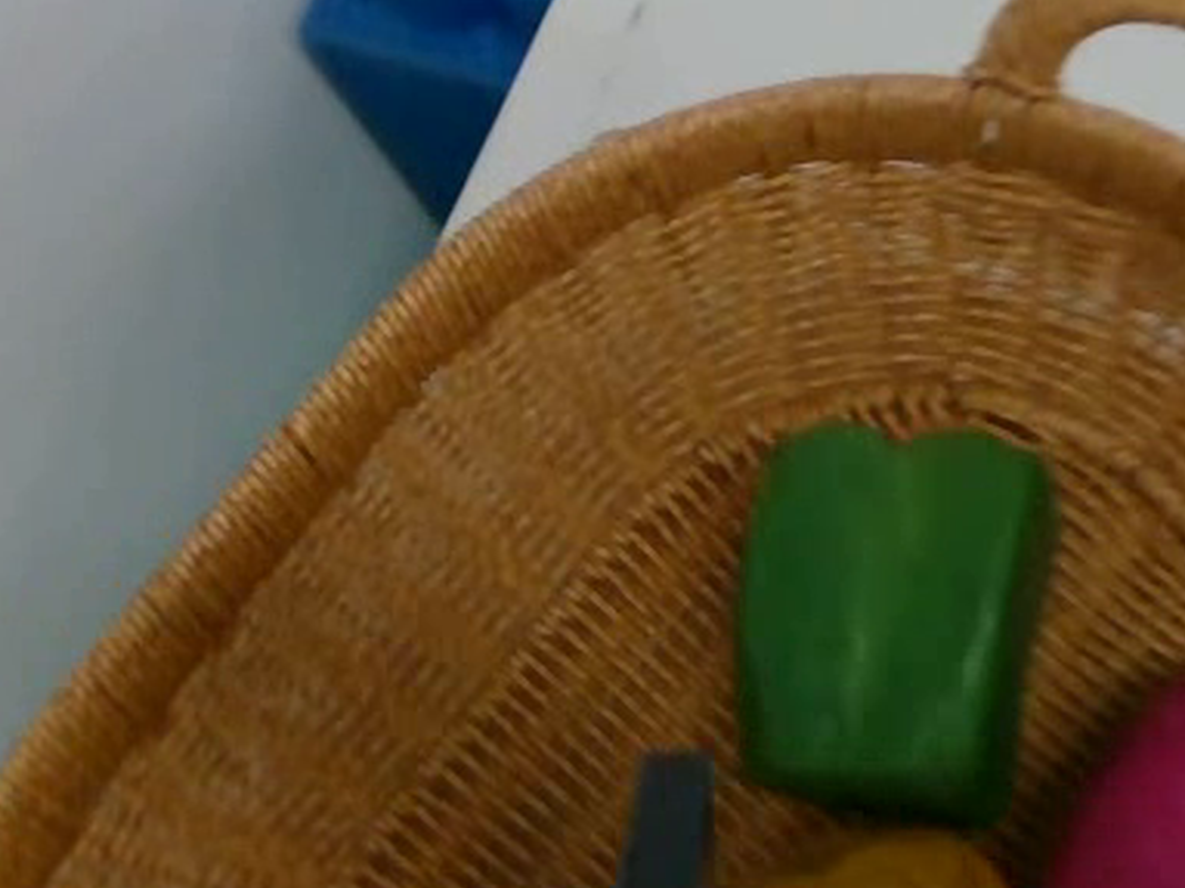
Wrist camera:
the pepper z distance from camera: 37.6 centimeters
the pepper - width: 6.2 centimeters
